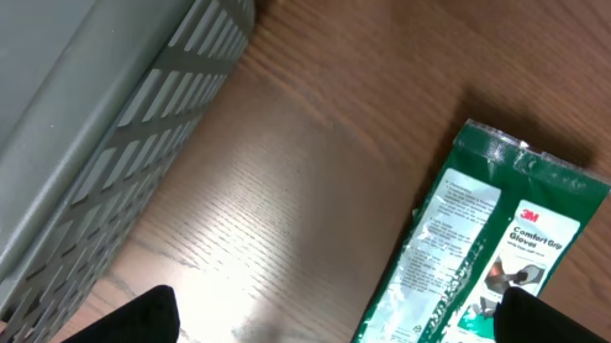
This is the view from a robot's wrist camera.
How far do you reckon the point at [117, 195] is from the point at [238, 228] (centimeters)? My estimate is 15.9 cm.
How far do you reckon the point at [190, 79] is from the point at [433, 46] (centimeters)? My estimate is 22.4 cm.
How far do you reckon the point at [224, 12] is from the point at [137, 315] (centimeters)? My estimate is 17.6 cm.
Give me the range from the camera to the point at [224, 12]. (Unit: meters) About 0.217 m from the camera.
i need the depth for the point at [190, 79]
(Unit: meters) 0.230 m.
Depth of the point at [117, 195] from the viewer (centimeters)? 24.0 cm or so.
